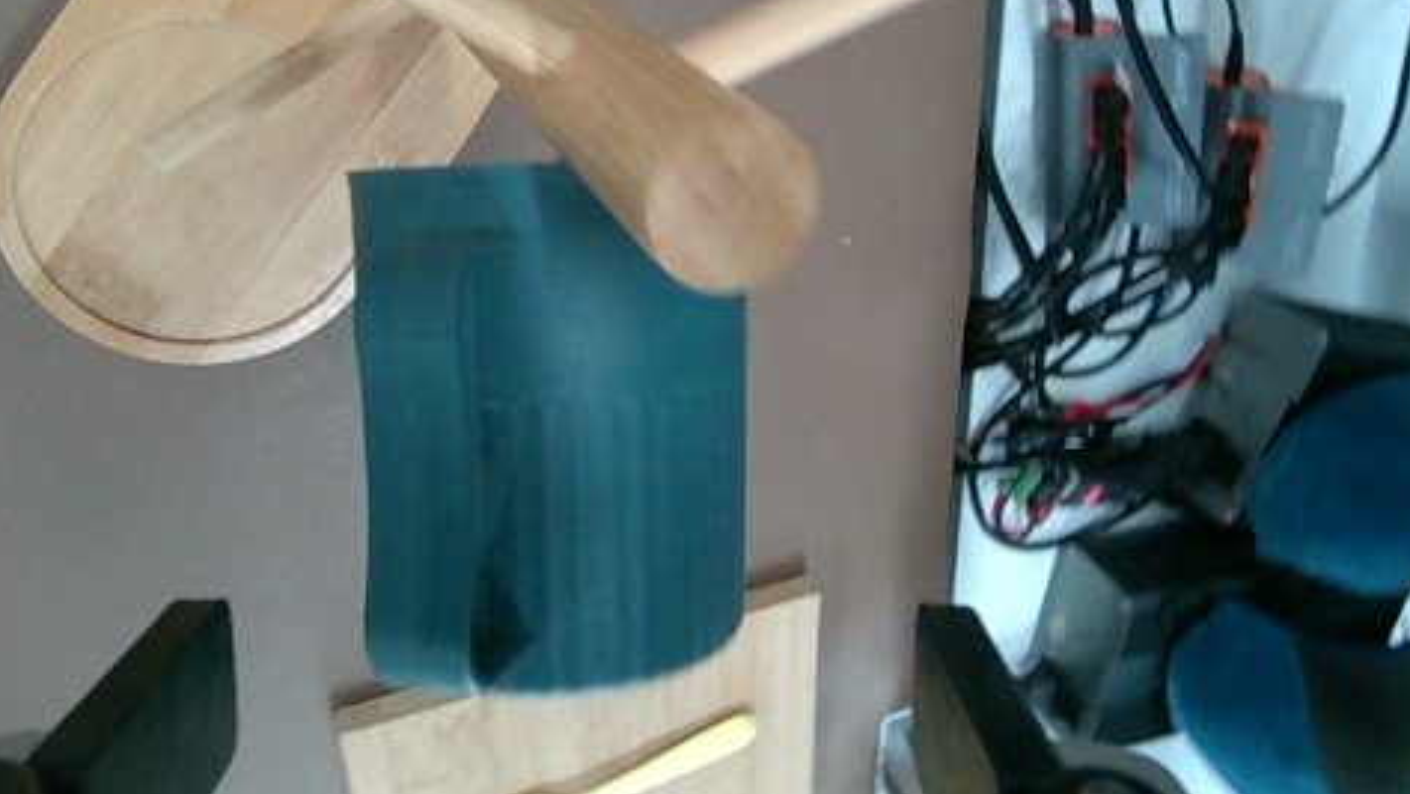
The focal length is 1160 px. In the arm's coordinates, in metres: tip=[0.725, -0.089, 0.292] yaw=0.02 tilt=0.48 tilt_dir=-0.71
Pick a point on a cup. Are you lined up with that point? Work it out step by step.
Cup: pixel (548, 432)
Spot straight below the gripper: (498, 507)
Gap right in the image ≈ 0.010 m
Gap up in the image ≈ 0.011 m
Image right, in the arm's axes = (cos(yaw), sin(yaw)) = (cos(0.02), sin(0.02)) = (1.000, 0.020)
Image up, in the arm's axes = (-sin(yaw), cos(yaw)) = (-0.020, 1.000)
Move = gap right × image right + gap up × image up = 0.010 × (1.000, 0.020) + 0.011 × (-0.020, 1.000) = (0.010, 0.011) m
Goal = tip + move = (0.725, -0.089) + (0.010, 0.011) = (0.735, -0.078) m
Distance to move = √(0.010² + 0.011²) = 0.015 m
Lined up (within 0.02 m)? 0.015 < 0.02, so yes
